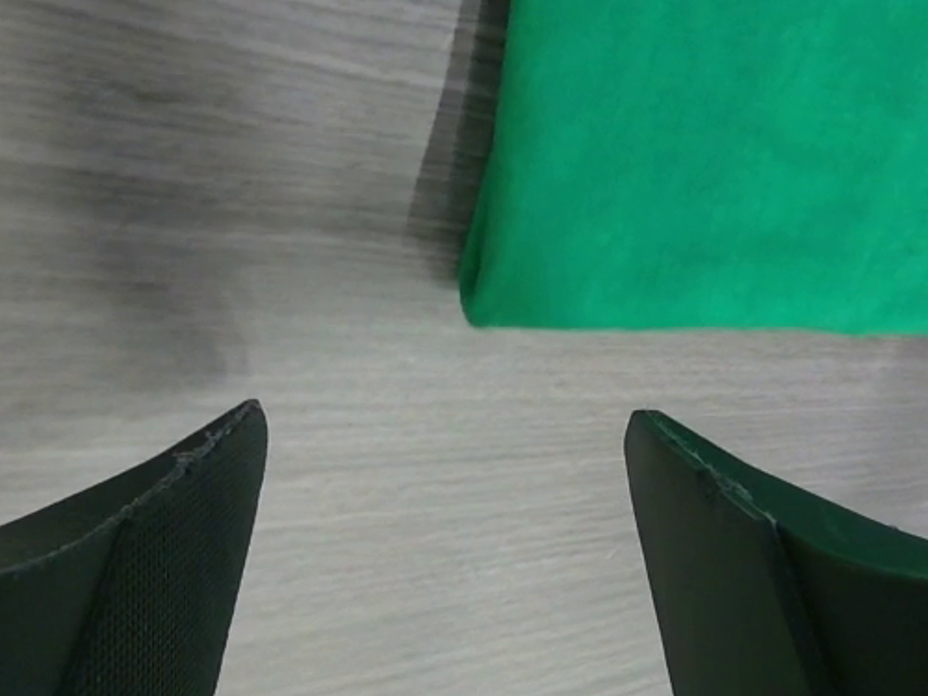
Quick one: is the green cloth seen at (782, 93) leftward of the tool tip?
No
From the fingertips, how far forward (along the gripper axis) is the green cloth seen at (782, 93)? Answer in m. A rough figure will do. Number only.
0.07
